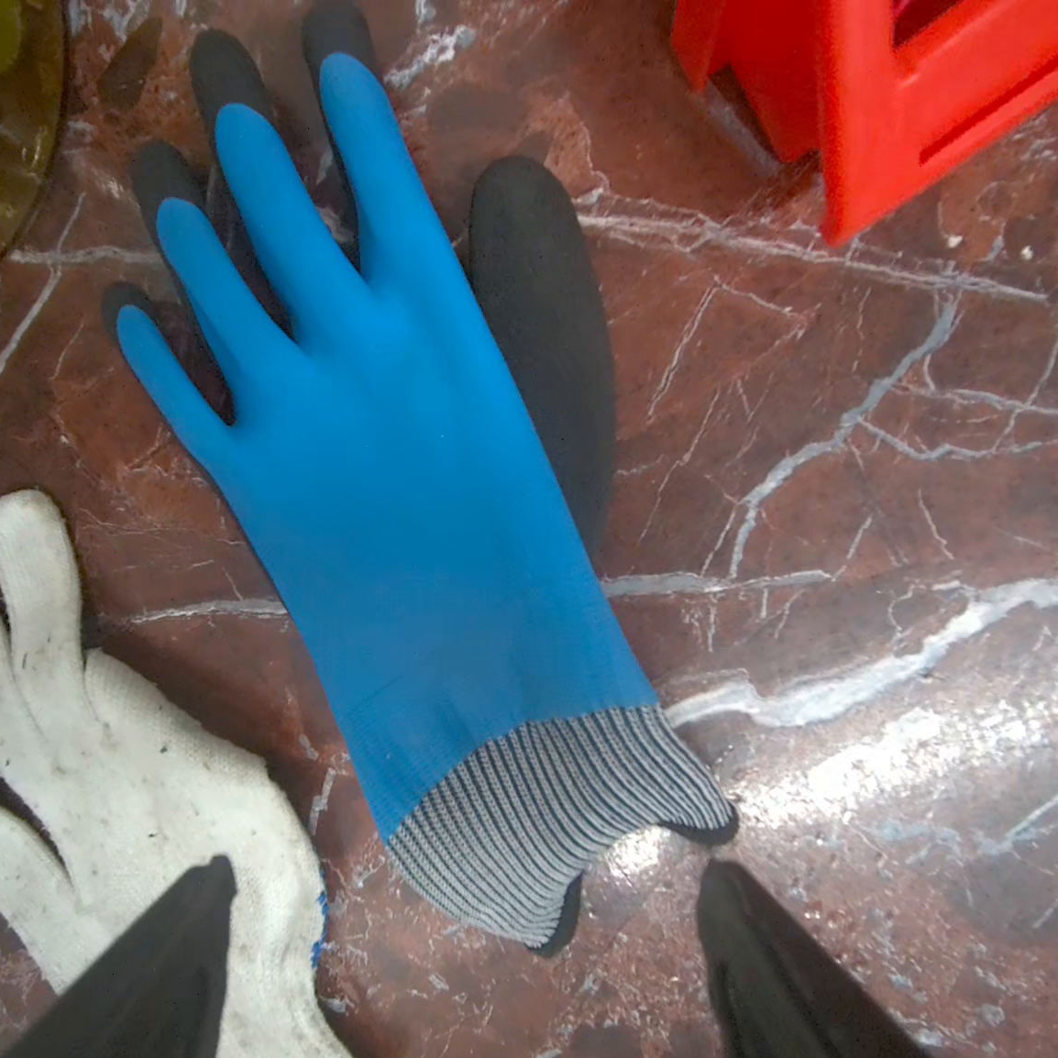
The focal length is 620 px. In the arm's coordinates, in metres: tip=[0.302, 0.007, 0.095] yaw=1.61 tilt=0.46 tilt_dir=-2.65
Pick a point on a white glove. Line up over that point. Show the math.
White glove: at (117, 763)
Where the gripper would land: (505, 767)
Error right in the image ≈ -0.124 m
Error up in the image ≈ -0.017 m
Image right, in the arm's axes = (cos(yaw), sin(yaw)) = (cos(1.61), sin(1.61)) = (-0.039, 0.999)
Image up, in the arm's axes = (-sin(yaw), cos(yaw)) = (-0.999, -0.039)
Move = error right * image right + error up * image up = -0.124 * (-0.039, 0.999) + (-0.017) * (-0.999, -0.039) = (0.022, -0.123) m
Goal = tip + move = (0.302, 0.007) + (0.022, -0.123) = (0.324, -0.116) m
Length of the move = sqrt(0.022^2 + (-0.123)^2) = 0.125 m
Already lined up (within 0.02 m)? 0.125 >= 0.02, so no
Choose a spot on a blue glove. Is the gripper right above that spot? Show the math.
Blue glove: at (394, 457)
Where the gripper would land: (505, 767)
Error right in the image ≈ -0.028 m
Error up in the image ≈ 0.067 m
Image right, in the arm's axes = (cos(yaw), sin(yaw)) = (cos(1.61), sin(1.61)) = (-0.039, 0.999)
Image up, in the arm's axes = (-sin(yaw), cos(yaw)) = (-0.999, -0.039)
Move = error right * image right + error up * image up = -0.028 * (-0.039, 0.999) + 0.067 * (-0.999, -0.039) = (-0.066, -0.031) m
Goal = tip + move = (0.302, 0.007) + (-0.066, -0.031) = (0.236, -0.024) m
Length of the move = sqrt((-0.066)^2 + (-0.031)^2) = 0.073 m
Lined up (within 0.02 m)? 0.073 >= 0.02, so no
